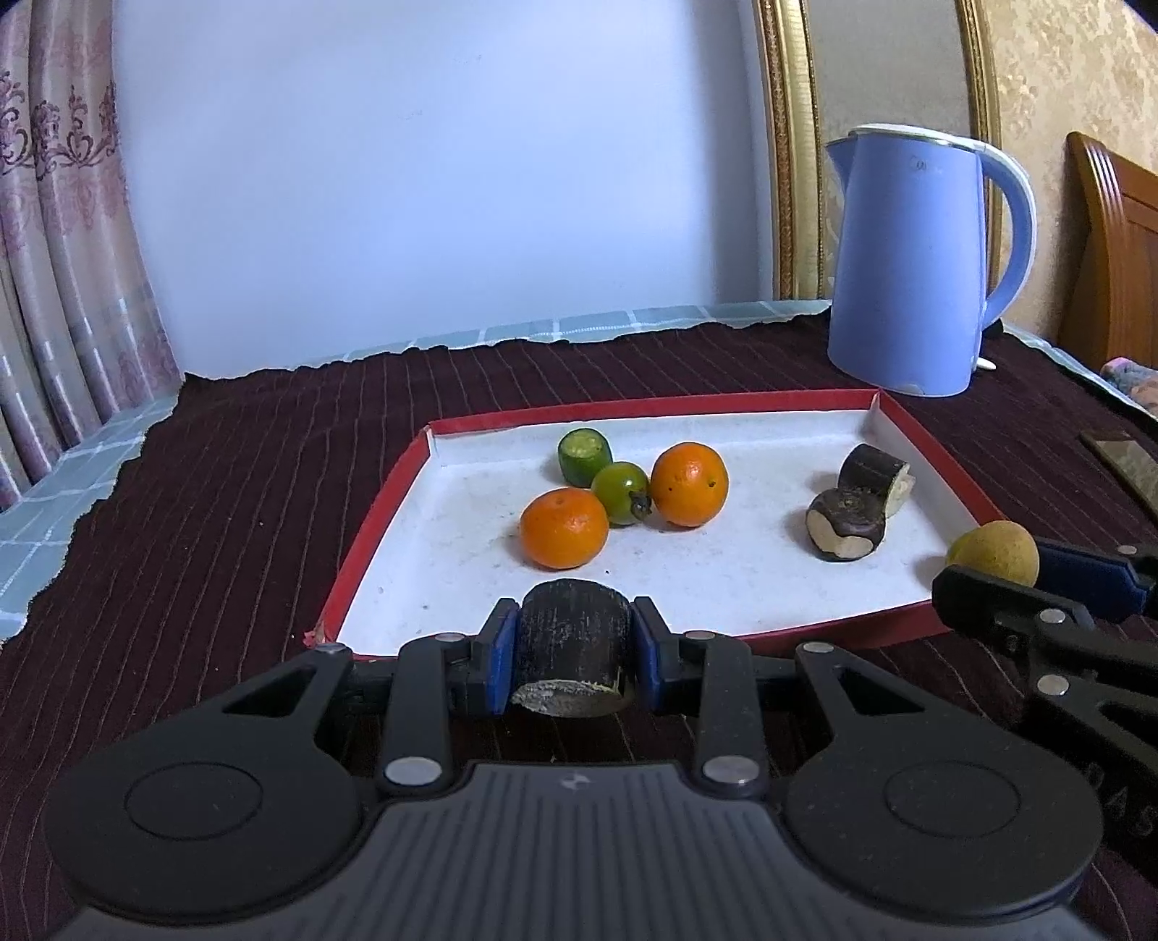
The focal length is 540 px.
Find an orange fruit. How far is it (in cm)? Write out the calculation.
Position in the image: (564, 524)
Endpoints: (520, 539), (607, 517)
Apparent size = √((607 - 520)² + (539 - 517)²) = 90 px
Actual size ≈ 4.4 cm
Distance from the camera = focal length × actual size / apparent size = 540 × 4.4 / 90 = 26.4 cm
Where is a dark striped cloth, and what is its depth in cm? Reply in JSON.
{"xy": [195, 580], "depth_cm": 28.7}
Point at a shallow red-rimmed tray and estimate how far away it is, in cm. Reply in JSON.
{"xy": [432, 560], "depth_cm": 28.6}
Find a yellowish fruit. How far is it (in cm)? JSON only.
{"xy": [1003, 550], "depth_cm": 11.9}
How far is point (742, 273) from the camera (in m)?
0.82
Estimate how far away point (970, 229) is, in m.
0.33
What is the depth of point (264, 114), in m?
0.68
